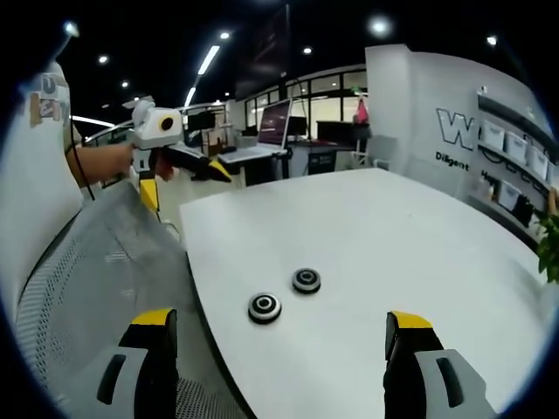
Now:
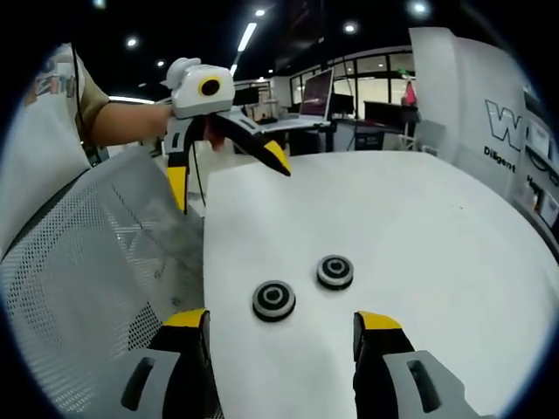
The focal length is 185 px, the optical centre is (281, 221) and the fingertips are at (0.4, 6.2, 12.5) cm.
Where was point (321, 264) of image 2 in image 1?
[295, 276]
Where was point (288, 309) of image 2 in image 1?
[277, 312]
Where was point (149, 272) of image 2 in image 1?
[147, 297]
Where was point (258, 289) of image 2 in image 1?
[252, 299]
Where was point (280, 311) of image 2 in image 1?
[271, 314]
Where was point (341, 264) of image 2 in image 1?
[310, 275]
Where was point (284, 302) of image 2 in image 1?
[273, 307]
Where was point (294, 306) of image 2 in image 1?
[281, 310]
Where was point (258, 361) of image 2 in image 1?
[262, 355]
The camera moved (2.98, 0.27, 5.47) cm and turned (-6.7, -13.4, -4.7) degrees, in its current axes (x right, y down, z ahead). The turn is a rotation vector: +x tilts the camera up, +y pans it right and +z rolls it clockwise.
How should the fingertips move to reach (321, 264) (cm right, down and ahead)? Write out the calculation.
Same point in image 1: (295, 276)
Lens distortion: too large to triangulate
Estimated depth ≈ 20.1 cm
Right of the camera ≈ 4.5 cm
Down from the camera ≈ 4.9 cm
Offset = (right, down, depth) - fingertips = (4.5, 4.9, 20.1) - (0.4, 6.2, 12.5) = (4.1, -1.3, 7.6) cm
Between the fingers? no
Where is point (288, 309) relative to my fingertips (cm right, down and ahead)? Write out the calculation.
Same point in image 1: (277, 312)
Lens distortion: too large to triangulate
Estimated depth ≈ 16.3 cm
Right of the camera ≈ 0.6 cm
Down from the camera ≈ 8.5 cm
Offset = (right, down, depth) - fingertips = (0.6, 8.5, 16.3) - (0.4, 6.2, 12.5) = (0.2, 2.3, 3.8) cm
Between the fingers? no
